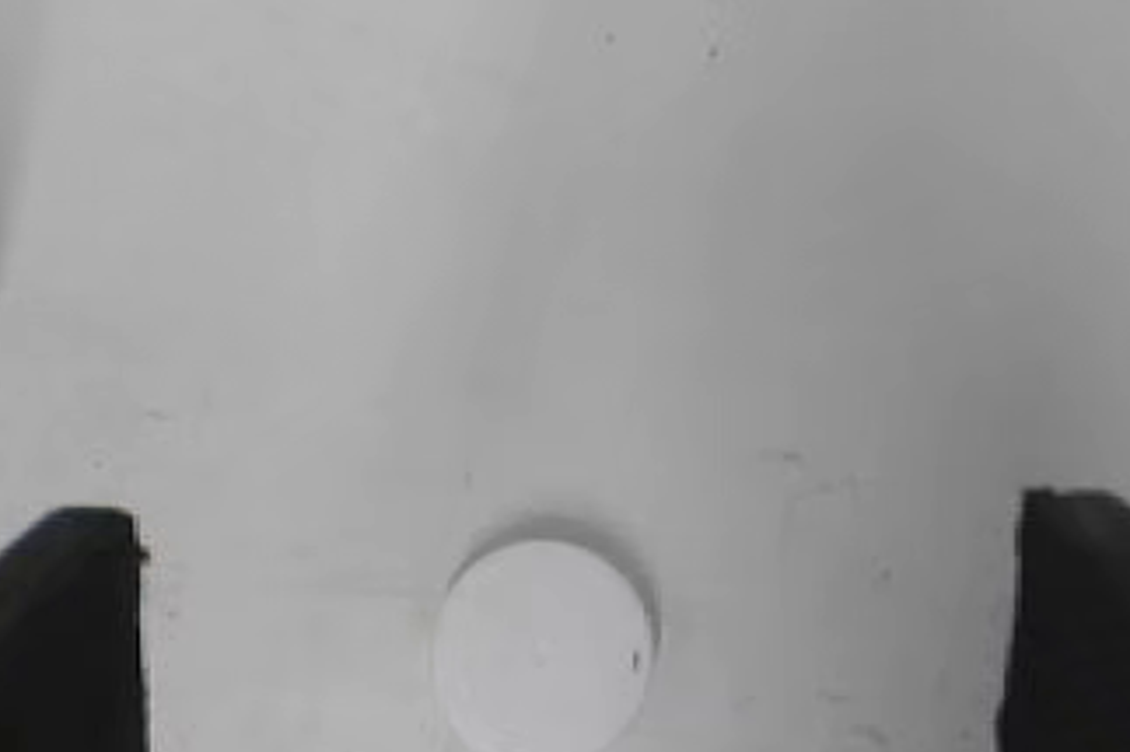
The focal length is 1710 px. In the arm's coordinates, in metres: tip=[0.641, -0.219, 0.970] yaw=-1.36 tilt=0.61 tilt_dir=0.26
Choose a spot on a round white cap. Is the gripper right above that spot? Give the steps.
Round white cap: at (544, 645)
Where the gripper would land: (596, 599)
Error right in the picture: about -0.009 m
Error up in the picture: about -0.007 m
Picture right, in the arm's axes = (cos(yaw), sin(yaw)) = (cos(-1.36), sin(-1.36)) = (0.209, -0.978)
Picture up, in the arm's axes = (-sin(yaw), cos(yaw)) = (0.978, 0.209)
Move = error right * picture right + error up * picture up = -0.009 * (0.209, -0.978) + (-0.007) * (0.978, 0.209) = (-0.009, 0.007) m
Target = tip + move = (0.641, -0.219) + (-0.009, 0.007) = (0.632, -0.212) m
Length of the move = sqrt((-0.009)^2 + 0.007^2) = 0.011 m
Lined up (within 0.02 m)? 0.011 < 0.02, so yes
